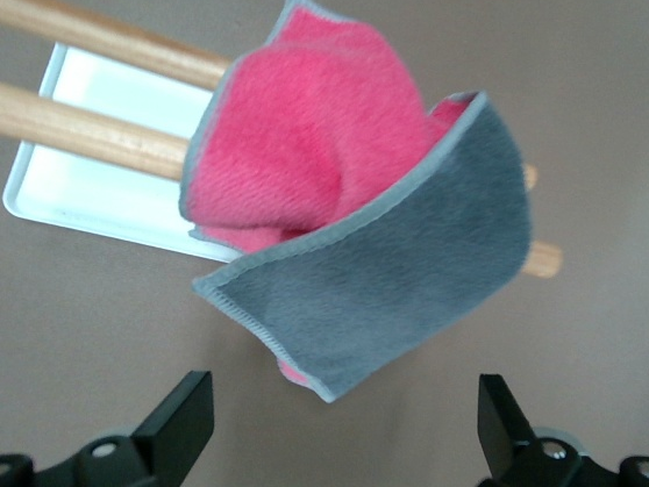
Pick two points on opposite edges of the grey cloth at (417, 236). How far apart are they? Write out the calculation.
Real size ≈ 12.0 cm
Opposite edges: (266, 342), (521, 164)
Apparent size = sqrt((521 - 266)^2 + (342 - 164)^2) = 311 px
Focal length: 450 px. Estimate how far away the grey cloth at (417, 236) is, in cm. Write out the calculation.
Distance = focal length * real size / apparent size = 450 * 12.0 / 311 = 17.4 cm
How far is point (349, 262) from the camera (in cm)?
15.2
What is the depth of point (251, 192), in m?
0.143
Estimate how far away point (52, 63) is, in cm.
24.5
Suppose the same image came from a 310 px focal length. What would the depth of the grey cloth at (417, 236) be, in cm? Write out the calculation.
Distance = focal length * real size / apparent size = 310 * 12.0 / 311 = 12.0 cm
